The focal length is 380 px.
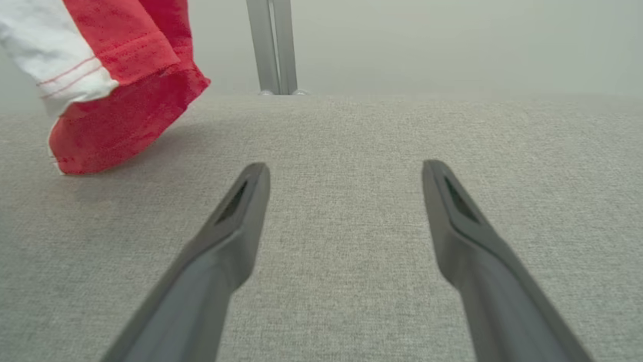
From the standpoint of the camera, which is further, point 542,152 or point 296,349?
point 542,152

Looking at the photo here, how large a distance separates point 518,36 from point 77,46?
0.70m

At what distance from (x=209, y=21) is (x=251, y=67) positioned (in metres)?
0.11

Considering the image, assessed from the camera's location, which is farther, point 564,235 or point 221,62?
point 221,62

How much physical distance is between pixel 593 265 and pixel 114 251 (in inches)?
11.45

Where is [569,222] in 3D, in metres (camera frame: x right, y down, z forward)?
(0.165, 0.028, 0.249)

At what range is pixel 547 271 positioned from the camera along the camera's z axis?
221mm

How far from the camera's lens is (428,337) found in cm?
19.5

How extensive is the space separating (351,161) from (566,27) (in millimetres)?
577

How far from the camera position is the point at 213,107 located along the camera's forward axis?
416 millimetres

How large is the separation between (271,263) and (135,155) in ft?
0.57

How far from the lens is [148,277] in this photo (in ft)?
0.75

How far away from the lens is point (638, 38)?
0.62 m

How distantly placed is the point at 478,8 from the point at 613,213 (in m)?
0.49

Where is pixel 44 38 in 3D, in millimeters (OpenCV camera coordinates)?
(-116, -59, 153)

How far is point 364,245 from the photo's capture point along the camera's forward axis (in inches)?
9.46

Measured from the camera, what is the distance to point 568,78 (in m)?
0.68

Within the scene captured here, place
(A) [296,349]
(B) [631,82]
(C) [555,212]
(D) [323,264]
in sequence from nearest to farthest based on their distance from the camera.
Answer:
(A) [296,349]
(D) [323,264]
(C) [555,212]
(B) [631,82]

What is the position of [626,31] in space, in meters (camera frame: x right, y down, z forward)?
(0.541, -0.261, 0.621)

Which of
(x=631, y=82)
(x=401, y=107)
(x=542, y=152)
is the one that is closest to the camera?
(x=542, y=152)

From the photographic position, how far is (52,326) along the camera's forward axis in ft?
0.68

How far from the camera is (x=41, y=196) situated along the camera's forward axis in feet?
0.95

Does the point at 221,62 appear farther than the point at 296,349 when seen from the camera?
Yes
